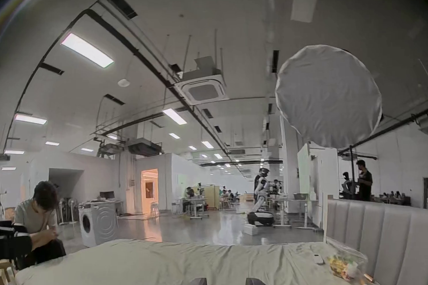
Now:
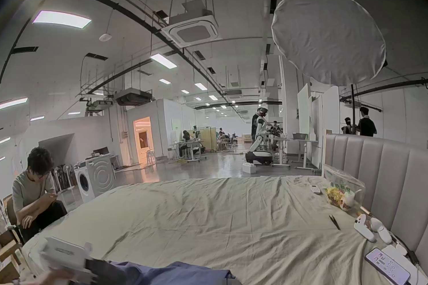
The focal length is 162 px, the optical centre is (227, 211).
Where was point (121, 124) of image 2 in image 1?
[130, 171]
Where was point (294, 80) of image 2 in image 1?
[294, 139]
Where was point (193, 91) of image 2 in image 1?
[200, 148]
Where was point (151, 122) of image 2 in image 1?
[159, 174]
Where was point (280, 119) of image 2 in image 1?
[281, 178]
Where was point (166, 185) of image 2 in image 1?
[168, 248]
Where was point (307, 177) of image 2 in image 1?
[309, 245]
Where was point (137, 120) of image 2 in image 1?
[145, 171]
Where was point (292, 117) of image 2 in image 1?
[293, 177]
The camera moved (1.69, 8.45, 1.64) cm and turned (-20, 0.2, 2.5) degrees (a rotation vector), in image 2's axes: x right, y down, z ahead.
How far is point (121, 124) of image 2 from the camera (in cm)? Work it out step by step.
In image 1: (130, 171)
Lens distortion: too large to triangulate
Depth by eye ≈ 600.3 cm
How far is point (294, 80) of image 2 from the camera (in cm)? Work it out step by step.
In image 1: (294, 139)
Lens distortion: too large to triangulate
Depth by eye ≈ 430.6 cm
